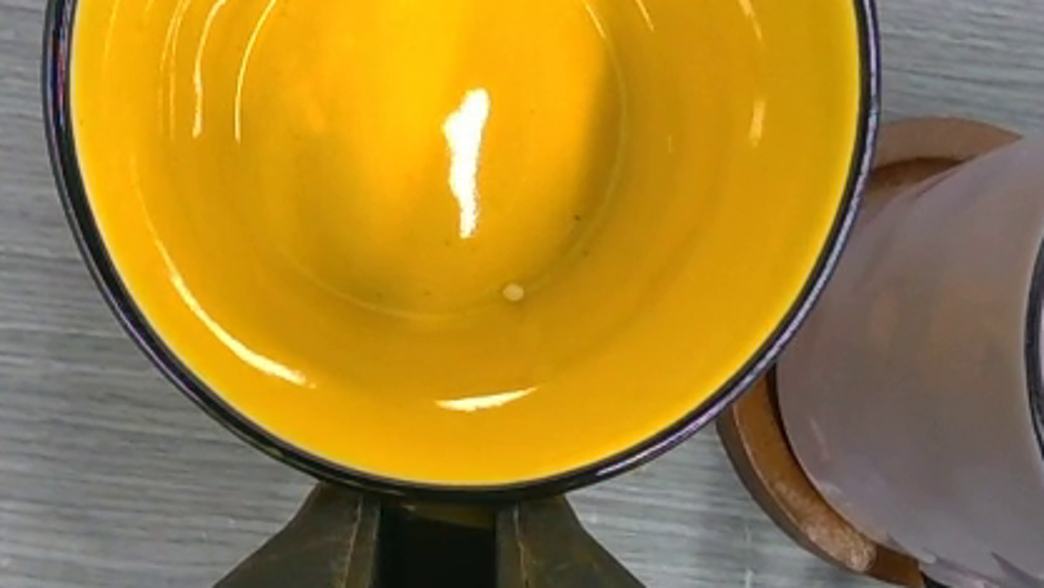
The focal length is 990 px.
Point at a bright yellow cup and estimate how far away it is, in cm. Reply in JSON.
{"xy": [464, 76], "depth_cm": 13.1}
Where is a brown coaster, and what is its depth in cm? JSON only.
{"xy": [915, 148], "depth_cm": 22.3}
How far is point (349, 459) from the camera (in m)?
0.108
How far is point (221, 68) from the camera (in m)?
0.122
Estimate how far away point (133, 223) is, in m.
0.105
